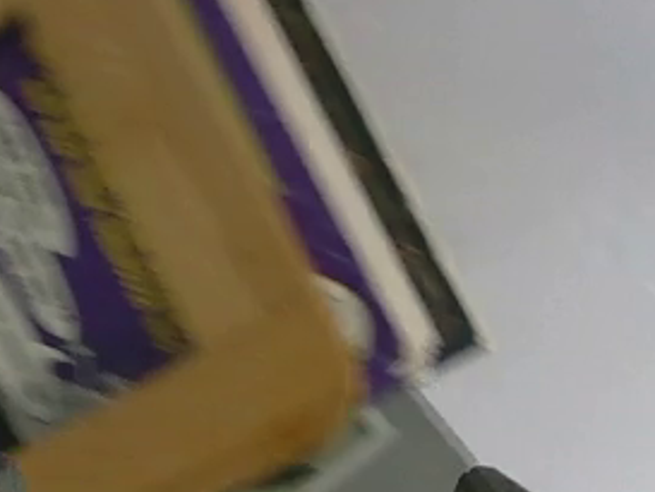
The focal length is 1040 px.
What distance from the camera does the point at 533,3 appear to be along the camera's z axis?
55.2 cm

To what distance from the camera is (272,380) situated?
0.728 ft

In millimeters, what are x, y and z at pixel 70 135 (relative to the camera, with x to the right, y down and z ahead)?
(-59, -25, 240)

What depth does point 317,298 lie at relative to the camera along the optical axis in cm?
22.3

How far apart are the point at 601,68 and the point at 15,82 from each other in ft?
1.30

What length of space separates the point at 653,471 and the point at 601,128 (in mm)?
373

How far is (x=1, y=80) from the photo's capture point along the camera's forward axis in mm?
244

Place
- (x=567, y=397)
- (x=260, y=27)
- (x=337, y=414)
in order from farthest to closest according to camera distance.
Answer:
(x=567, y=397)
(x=260, y=27)
(x=337, y=414)

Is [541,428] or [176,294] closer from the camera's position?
[176,294]

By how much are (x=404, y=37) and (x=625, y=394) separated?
0.35 meters

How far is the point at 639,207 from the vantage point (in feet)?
2.09

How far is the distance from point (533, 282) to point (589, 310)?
0.146ft

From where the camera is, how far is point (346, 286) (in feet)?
0.76

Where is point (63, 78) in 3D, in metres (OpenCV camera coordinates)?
(-0.059, -0.037, 0.231)

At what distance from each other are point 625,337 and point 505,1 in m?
0.28

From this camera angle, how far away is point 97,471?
227 mm

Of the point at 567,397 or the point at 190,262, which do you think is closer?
the point at 190,262

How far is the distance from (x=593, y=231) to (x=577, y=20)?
0.521 feet

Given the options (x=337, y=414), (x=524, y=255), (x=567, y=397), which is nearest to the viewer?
(x=337, y=414)

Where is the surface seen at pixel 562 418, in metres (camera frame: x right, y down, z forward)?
(0.186, 0.139, 0.832)

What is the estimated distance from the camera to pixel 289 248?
22.4cm

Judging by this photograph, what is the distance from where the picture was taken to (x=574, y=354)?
2.509 ft
